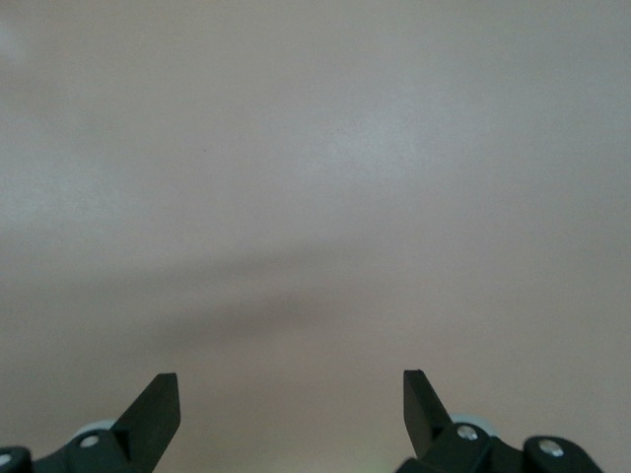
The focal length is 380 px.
<question>what depth is the spot at (338, 54) at
Use m. Answer in JSON.</question>
<answer>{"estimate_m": 0.596}</answer>
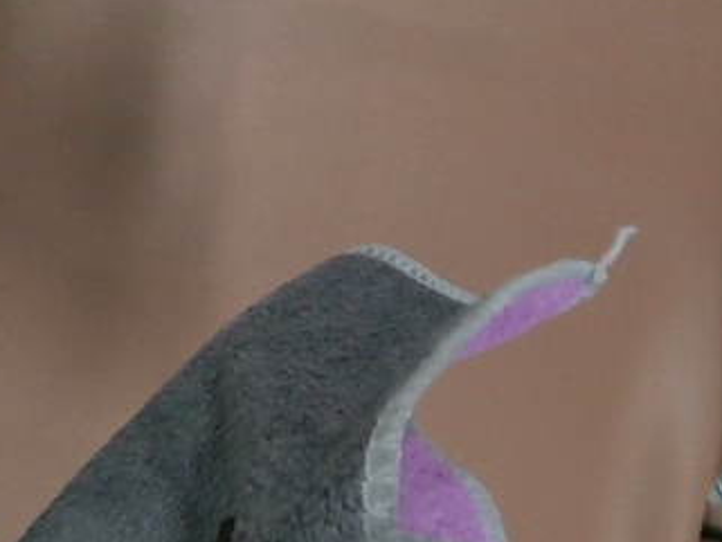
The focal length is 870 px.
<question>what depth is the spot at (122, 338) at
Use m. Answer in JSON.</question>
<answer>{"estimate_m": 0.481}</answer>
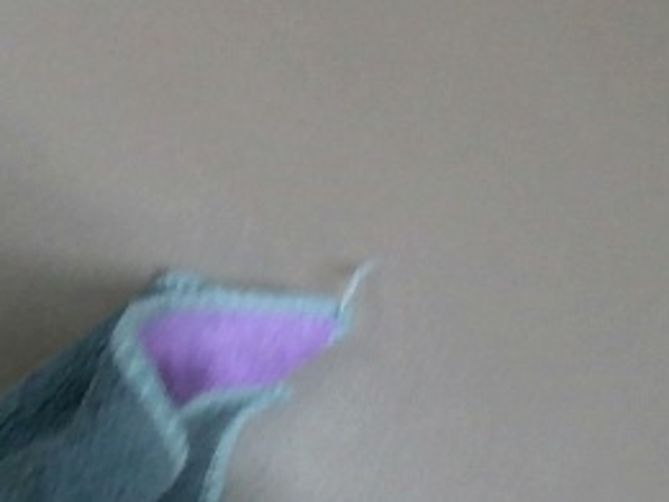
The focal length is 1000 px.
<question>what depth is the spot at (629, 72) at
Use m. Answer in JSON.</question>
<answer>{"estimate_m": 0.291}</answer>
